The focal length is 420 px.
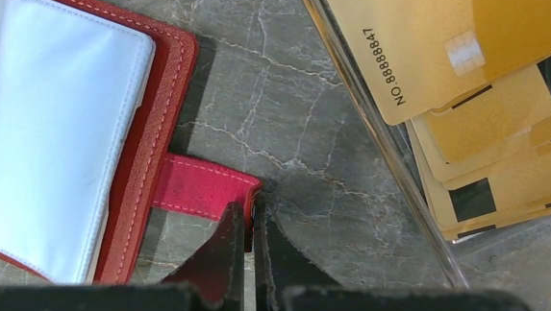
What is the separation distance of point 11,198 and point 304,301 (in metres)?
0.15

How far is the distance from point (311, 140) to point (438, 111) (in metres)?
0.04

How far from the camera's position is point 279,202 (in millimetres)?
152

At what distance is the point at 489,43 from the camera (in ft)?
0.39

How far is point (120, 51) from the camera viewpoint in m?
0.13

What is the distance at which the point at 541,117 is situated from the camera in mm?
129

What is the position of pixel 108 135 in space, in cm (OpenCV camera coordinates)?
(-5.6, -0.7, 13.7)

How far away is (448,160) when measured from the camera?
0.13 m

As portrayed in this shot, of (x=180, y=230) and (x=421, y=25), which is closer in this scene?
(x=421, y=25)

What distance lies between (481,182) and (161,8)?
0.12 metres

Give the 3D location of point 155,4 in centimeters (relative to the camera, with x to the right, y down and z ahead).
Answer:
(-4.1, -5.1, 13.9)

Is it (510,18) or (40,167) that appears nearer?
(510,18)

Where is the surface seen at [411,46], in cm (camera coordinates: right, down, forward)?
(3.9, -3.1, 12.1)

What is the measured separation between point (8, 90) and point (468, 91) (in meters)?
0.15

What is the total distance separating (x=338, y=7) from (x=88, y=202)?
0.342 ft

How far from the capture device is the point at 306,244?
6.08 inches

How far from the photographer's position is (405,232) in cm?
15.2

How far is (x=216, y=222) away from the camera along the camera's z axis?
0.508 ft

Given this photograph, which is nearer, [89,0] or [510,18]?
[510,18]

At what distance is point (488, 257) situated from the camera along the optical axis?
152 millimetres
